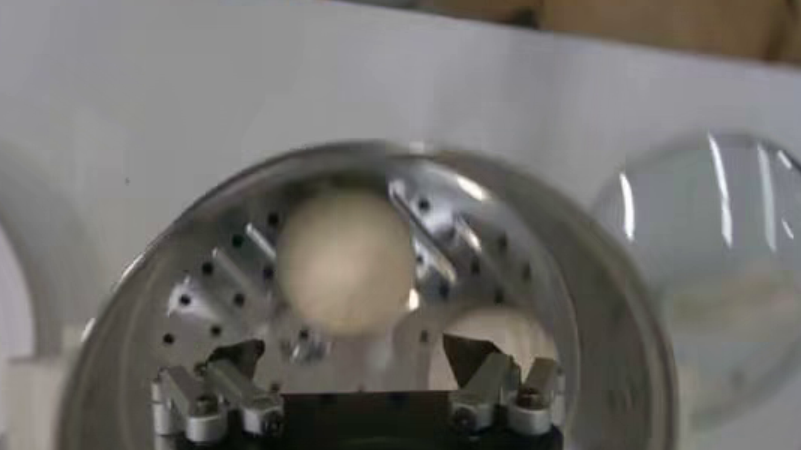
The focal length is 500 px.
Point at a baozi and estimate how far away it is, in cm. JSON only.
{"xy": [347, 260], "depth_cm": 23.0}
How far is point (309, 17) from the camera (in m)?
0.394
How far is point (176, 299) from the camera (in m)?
0.278
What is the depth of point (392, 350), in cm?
30.2
